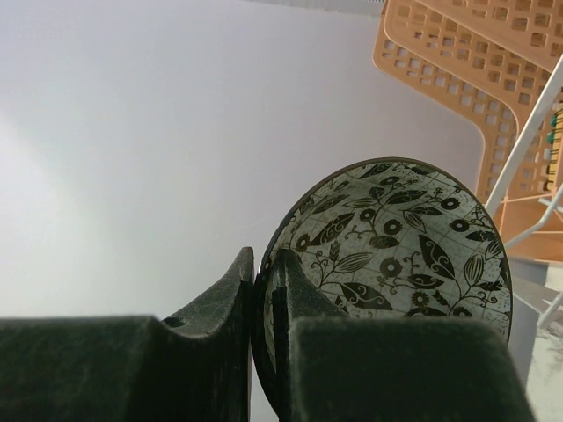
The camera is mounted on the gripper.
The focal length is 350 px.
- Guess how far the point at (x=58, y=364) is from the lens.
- About 3.1 cm from the camera.
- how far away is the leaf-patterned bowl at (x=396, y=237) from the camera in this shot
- 17.1 cm, roughly.
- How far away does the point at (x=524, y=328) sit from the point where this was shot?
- Depth: 46.8 cm.
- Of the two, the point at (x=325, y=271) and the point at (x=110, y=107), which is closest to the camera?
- the point at (x=325, y=271)
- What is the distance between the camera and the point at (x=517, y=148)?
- 20.3 cm.
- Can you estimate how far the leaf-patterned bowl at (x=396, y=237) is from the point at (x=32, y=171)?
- Around 60.1 cm, point to point.
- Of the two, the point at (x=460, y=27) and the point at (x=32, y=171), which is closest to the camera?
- The point at (x=460, y=27), by the look of it.
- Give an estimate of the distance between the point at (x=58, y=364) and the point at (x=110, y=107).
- The distance is about 60.0 cm.
